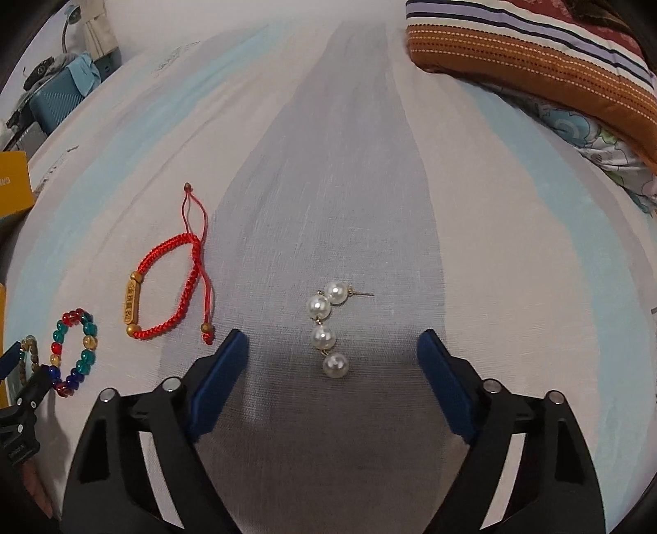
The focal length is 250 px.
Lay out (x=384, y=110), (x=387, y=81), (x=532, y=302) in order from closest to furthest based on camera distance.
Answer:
(x=532, y=302) → (x=384, y=110) → (x=387, y=81)

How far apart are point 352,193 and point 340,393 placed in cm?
12.4

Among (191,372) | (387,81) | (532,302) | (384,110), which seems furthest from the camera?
(387,81)

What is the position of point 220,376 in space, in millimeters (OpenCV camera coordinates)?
(-42, 39, 80)

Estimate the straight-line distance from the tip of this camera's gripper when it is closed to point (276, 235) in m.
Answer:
0.068

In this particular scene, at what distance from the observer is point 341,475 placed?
0.277 ft

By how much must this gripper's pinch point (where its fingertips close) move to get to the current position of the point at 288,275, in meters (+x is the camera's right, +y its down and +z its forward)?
(-0.026, -0.033, 0.003)

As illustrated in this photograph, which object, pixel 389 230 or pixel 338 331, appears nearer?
pixel 338 331

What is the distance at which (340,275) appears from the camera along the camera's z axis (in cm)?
13.3

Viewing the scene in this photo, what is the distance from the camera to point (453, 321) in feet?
0.400

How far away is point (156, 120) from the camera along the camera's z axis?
0.251m

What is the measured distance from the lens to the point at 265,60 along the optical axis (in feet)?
1.198

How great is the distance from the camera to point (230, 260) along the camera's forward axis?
0.444 feet

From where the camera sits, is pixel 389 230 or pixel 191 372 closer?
pixel 191 372

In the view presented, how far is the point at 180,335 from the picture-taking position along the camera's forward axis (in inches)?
4.37

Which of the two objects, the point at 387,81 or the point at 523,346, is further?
the point at 387,81

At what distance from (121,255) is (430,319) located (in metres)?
0.206

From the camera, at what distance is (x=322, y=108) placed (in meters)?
0.243

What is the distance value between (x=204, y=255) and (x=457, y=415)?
14.7cm

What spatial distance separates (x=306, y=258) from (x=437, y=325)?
0.078 m

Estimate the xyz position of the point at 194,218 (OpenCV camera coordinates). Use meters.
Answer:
(-0.096, -0.034, 0.150)

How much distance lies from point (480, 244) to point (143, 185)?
0.918 feet

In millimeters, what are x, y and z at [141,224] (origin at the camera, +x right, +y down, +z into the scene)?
(-147, -33, 148)

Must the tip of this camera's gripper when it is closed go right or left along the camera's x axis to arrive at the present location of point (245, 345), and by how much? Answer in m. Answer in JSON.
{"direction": "left", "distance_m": 0.043}

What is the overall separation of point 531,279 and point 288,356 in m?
0.162

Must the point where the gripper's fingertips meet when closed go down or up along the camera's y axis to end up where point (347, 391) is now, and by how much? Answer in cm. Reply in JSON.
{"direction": "down", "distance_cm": 1.9}

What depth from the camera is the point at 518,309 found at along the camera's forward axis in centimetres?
12.5
